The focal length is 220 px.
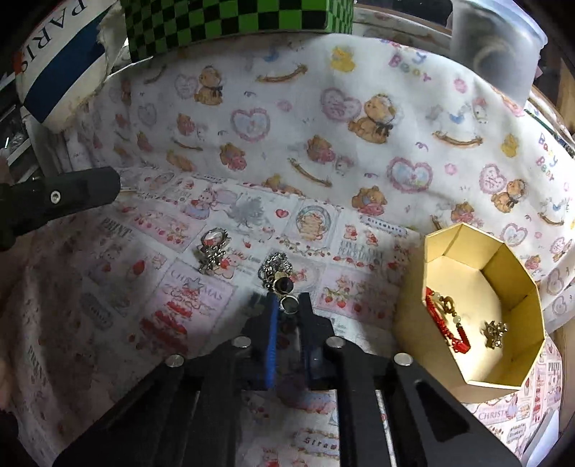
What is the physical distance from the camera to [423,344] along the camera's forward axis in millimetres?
88

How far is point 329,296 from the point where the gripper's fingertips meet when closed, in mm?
25

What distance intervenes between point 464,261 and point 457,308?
4.9cm

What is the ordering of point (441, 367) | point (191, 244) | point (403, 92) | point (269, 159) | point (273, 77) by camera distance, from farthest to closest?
1. point (269, 159)
2. point (191, 244)
3. point (273, 77)
4. point (403, 92)
5. point (441, 367)

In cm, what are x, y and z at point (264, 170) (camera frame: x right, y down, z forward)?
(-2.1, -6.5, 19.2)

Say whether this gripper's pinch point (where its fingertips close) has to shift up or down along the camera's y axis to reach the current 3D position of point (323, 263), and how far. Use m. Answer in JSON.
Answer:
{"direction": "up", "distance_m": 0.022}

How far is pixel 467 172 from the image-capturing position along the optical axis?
0.384ft

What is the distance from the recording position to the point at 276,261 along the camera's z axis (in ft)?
0.49

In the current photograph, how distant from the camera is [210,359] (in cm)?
6.5

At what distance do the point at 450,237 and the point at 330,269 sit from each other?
10.0cm

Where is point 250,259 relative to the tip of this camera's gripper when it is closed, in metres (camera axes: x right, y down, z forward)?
(-0.027, -0.025, 0.022)

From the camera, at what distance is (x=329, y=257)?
0.504 ft

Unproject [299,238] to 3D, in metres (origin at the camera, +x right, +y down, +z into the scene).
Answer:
(0.009, -0.003, 0.164)

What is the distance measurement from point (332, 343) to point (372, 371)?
19mm

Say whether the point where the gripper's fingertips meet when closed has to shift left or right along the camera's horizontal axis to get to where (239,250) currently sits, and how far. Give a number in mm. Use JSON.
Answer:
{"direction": "left", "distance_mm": 35}

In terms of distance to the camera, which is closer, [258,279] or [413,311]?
[413,311]

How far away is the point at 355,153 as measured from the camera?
0.15 m

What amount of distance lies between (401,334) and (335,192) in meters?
0.12

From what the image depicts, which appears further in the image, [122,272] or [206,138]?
[206,138]

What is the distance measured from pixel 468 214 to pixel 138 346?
0.26 m

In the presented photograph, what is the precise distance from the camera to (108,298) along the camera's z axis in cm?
11.8

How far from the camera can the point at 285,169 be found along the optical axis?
18.3 cm

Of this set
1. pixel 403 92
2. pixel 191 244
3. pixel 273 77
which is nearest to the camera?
pixel 403 92

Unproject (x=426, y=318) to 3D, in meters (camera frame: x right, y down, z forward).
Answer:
(0.067, 0.037, 0.087)

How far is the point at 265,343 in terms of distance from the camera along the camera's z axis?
7.7 centimetres

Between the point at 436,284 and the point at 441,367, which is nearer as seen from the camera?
the point at 441,367

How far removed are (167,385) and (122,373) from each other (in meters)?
0.08
